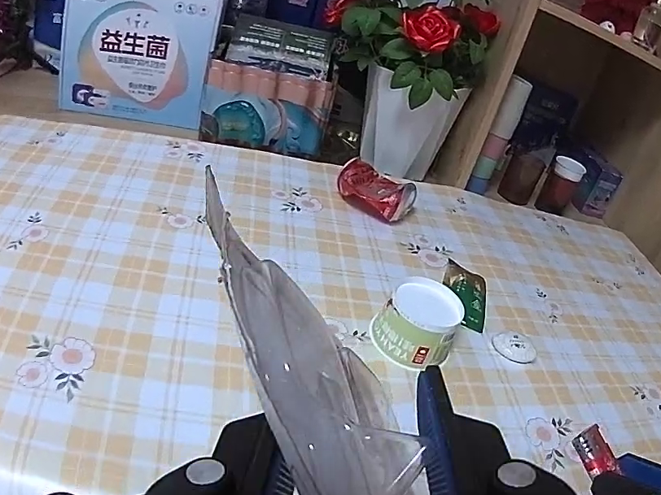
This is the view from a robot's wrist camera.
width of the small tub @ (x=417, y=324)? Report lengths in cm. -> about 7.3 cm
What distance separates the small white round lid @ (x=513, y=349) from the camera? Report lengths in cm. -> about 51.6 cm
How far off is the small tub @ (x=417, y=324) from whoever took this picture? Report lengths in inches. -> about 17.6 in
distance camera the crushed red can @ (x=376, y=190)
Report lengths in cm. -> about 67.1 cm
